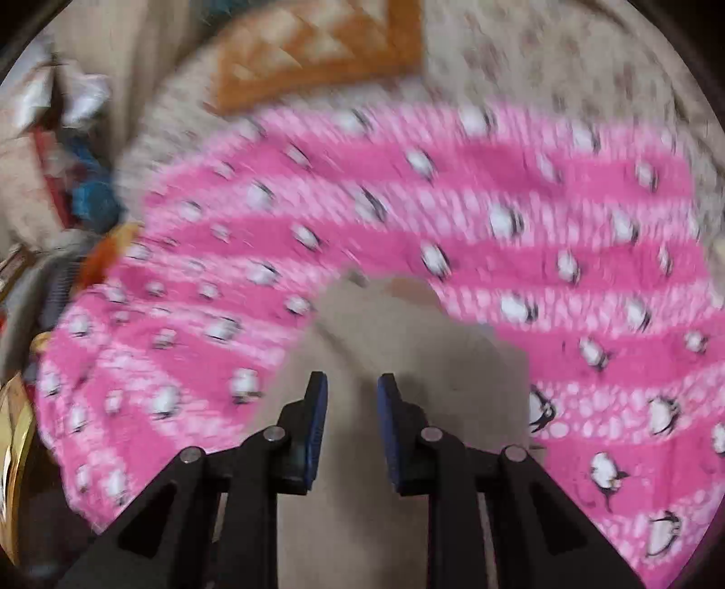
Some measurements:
Q: Compute the depth of the surface at (509, 127) in camera coordinates. Give it in cm.
A: 24.6 cm
Q: What's the distance to the surface at (440, 290) from the camera position, in cm?
A: 35.0 cm
Q: Tell me how far it is between the surface at (390, 195) and the surface at (154, 200). Give it in cm.
A: 53.4 cm
Q: What is the distance between the camera and the surface at (201, 251), in cm?
A: 49.0 cm
Q: Depth of the surface at (302, 234) from the viewer, in cm?
A: 40.4 cm
Q: Compute the norm of the vector from the surface at (201, 251) to the surface at (302, 234). Give it in cm.
A: 23.9 cm
Q: Please report the distance between the lens and the surface at (396, 413). Give it in cm.
A: 8.2 cm
